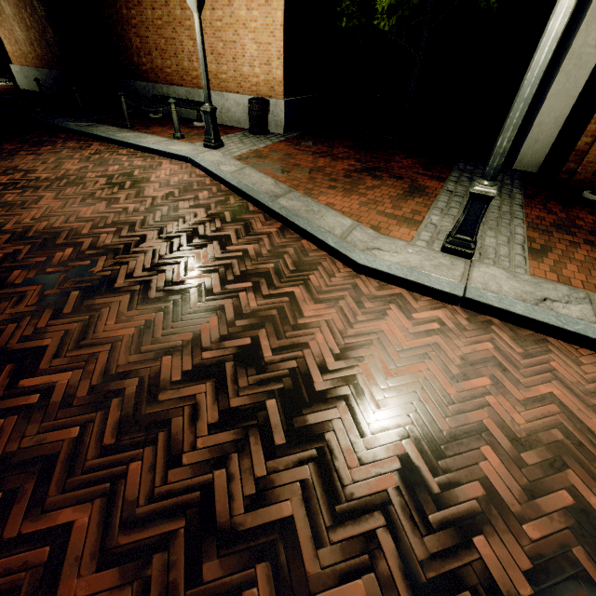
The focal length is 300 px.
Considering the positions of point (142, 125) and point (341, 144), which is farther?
point (142, 125)

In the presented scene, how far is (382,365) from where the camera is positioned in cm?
263

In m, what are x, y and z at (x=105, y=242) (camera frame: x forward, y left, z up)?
(4.00, 2.58, 0.74)

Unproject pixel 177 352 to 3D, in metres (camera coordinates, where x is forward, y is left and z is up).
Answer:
(2.64, 1.07, -0.48)

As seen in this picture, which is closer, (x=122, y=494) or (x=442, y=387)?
(x=122, y=494)

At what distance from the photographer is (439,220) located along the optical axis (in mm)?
4684

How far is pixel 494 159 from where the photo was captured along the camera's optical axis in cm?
322

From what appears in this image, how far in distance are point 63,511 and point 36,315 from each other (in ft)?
6.57

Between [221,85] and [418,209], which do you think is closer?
[418,209]

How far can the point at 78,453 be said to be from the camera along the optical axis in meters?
1.97

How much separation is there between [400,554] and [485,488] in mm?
720

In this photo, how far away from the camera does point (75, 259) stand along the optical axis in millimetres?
3672

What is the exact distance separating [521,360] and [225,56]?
408 inches

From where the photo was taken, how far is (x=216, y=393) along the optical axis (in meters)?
2.35

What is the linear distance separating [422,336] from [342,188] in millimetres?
3667

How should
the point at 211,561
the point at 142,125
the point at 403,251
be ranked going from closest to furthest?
the point at 211,561 < the point at 403,251 < the point at 142,125

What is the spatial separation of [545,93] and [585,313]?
6.71m

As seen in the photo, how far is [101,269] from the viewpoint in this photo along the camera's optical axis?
3.53 metres

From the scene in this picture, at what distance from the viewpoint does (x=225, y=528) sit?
1696mm

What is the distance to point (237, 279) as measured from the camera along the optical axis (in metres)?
3.50

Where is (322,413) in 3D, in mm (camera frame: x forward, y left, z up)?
(2254, -187, -877)

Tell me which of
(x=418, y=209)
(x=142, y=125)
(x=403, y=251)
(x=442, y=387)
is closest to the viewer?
(x=442, y=387)

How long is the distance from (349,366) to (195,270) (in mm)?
2177
